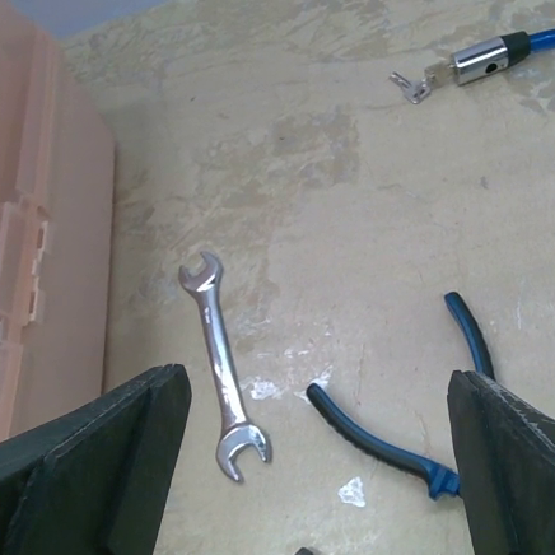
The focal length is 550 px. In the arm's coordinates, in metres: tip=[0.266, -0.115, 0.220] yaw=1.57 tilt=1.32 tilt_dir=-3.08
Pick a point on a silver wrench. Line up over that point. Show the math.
Silver wrench: at (241, 434)
Going straight down, the gripper lands at: (411, 482)
Error right in the picture ~ -0.109 m
Error up in the picture ~ 0.032 m
Picture right, in the arm's axes = (cos(yaw), sin(yaw)) = (cos(1.57), sin(1.57)) = (0.001, 1.000)
Picture up, in the arm's axes = (-sin(yaw), cos(yaw)) = (-1.000, 0.001)
Move = error right * picture right + error up * picture up = -0.109 * (0.001, 1.000) + 0.032 * (-1.000, 0.001) = (-0.032, -0.109) m
New position = tip + move = (0.266, -0.115) + (-0.032, -0.109) = (0.234, -0.224) m
Distance to move = sqrt((-0.032)**2 + (-0.109)**2) = 0.114 m
Lined up before the move (within 0.02 m)? 0.114 >= 0.02, so no
